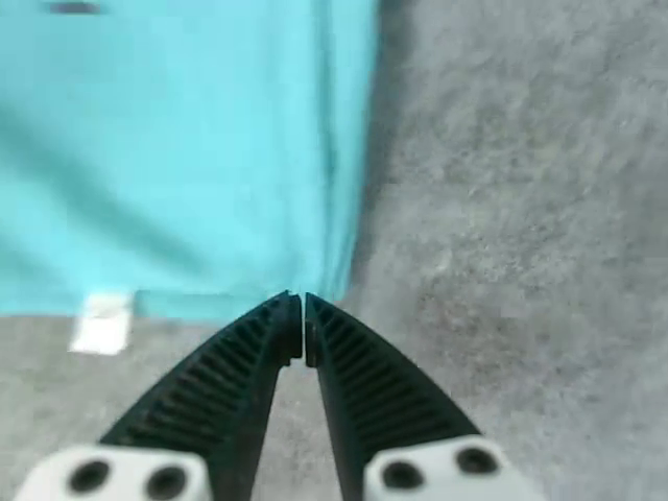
Q: If I'm looking through this camera, how far away is the teal shirt at <177, 157>? A rough figure will do. Spell it out.
A: One hundred forty-seven millimetres.
Q: Depth estimate for pixel <144, 429>, please. A rough figure will do. Spell it out.
A: Eighty-four millimetres.
Q: Which one's nearer, the white tag at <100, 320> or pixel <271, 482>?
A: The white tag at <100, 320>.
Q: Give me the depth of pixel <261, 114>. A rough figure will do. Spell it out.
A: One hundred thirty-eight millimetres.
